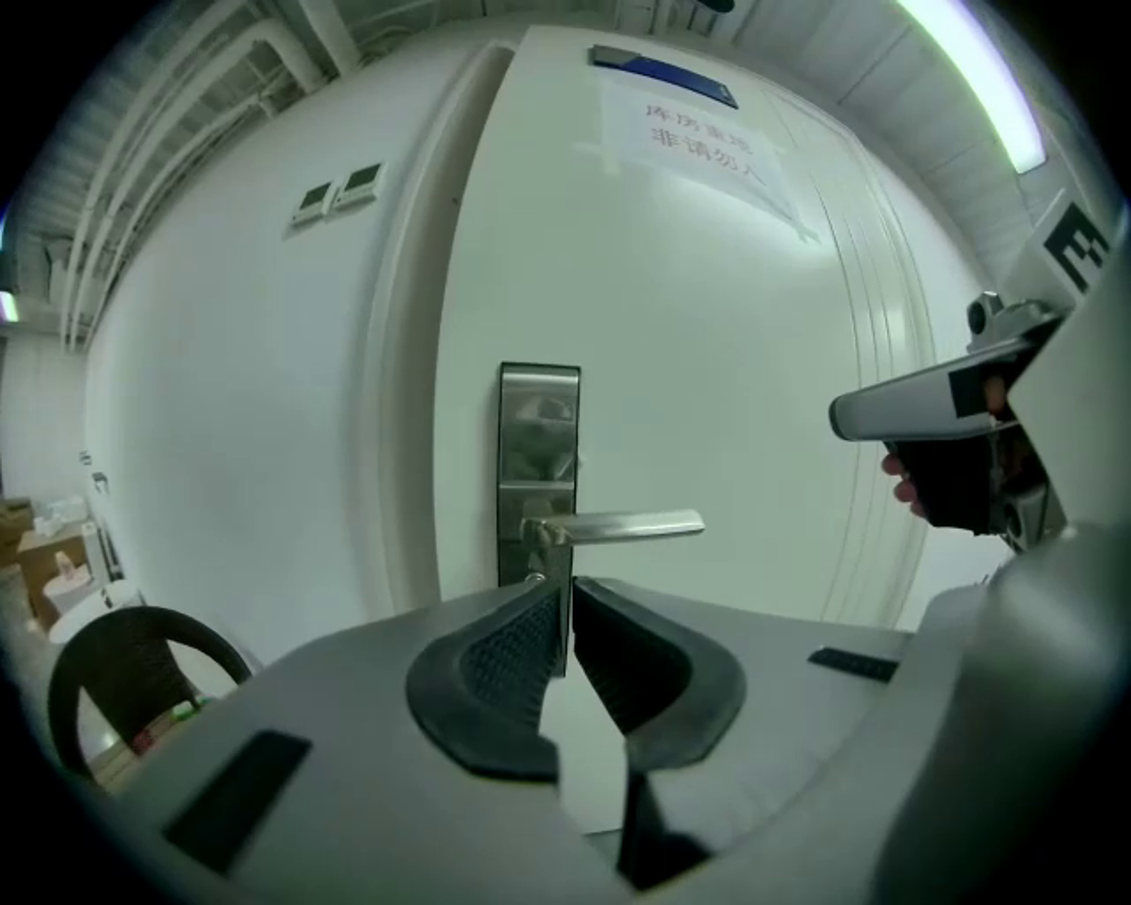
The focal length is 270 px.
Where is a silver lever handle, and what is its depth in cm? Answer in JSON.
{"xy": [628, 525], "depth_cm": 17.9}
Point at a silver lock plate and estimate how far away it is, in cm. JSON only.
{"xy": [538, 442], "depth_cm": 22.1}
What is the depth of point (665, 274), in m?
0.24
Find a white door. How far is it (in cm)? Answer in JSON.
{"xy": [760, 319], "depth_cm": 25.2}
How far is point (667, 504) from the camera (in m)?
0.25
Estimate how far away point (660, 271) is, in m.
0.23
